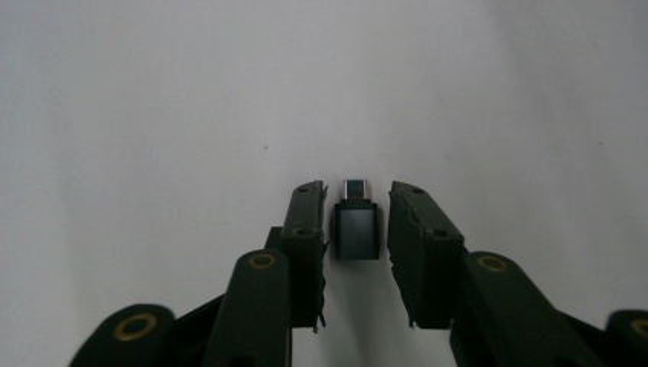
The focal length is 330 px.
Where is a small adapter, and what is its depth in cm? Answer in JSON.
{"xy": [353, 222], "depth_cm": 10.9}
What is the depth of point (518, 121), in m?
0.118
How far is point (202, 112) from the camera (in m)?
0.123
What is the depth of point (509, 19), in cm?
12.4
